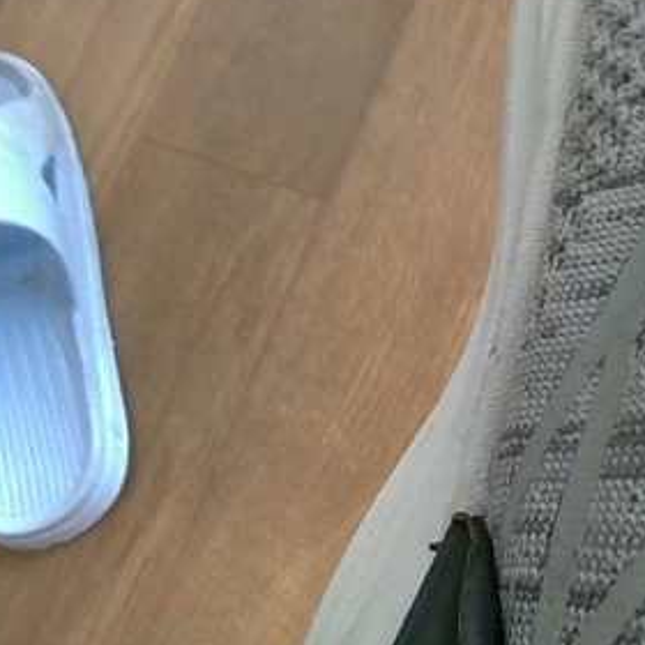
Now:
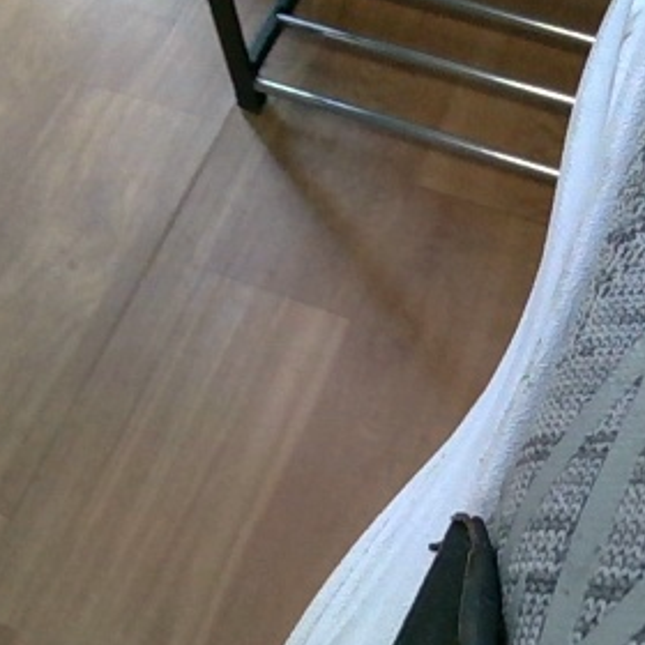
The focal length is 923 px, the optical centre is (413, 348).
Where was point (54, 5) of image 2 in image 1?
out of view
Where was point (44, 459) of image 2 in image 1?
out of view
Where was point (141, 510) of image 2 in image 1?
out of view
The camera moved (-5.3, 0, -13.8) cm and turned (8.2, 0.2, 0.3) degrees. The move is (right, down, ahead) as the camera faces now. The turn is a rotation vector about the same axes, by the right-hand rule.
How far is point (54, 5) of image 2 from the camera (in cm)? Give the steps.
Same point in image 1: out of view, so can't triangulate
Estimated depth ≈ 86.7 cm
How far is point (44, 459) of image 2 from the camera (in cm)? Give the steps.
Same point in image 1: out of view, so can't triangulate
Estimated depth ≈ 68.5 cm
